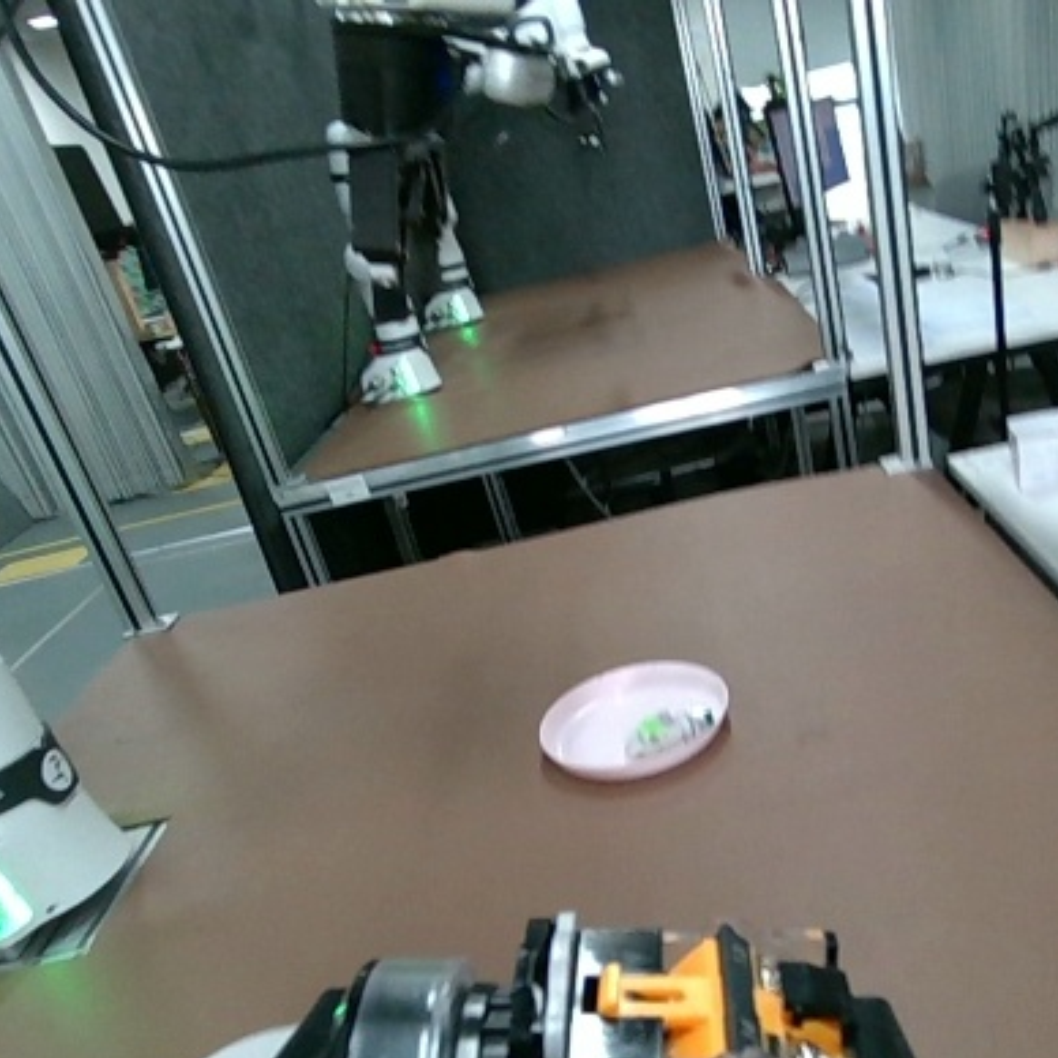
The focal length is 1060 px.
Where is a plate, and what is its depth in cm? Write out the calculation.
Pixel: (633, 721)
Edge pixels: (542, 731), (726, 711)
Size in pixels = sqrt((726 - 542)**2 + (731 - 711)**2) = 185 px
Real size ~ 17.8 cm
Distance from the camera = focal length * real size / size in pixels = 1060 * 17.8 / 185 = 102.0 cm
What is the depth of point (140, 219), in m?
1.85
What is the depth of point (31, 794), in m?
0.90
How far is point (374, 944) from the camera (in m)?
0.81
